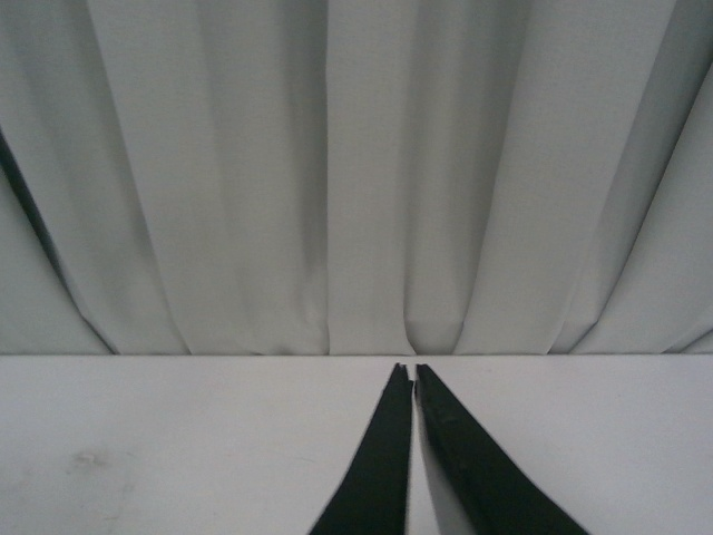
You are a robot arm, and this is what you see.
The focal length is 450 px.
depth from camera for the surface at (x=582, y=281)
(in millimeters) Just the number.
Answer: 398
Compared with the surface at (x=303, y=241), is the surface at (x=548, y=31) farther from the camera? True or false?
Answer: false
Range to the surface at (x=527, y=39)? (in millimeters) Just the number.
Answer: 271
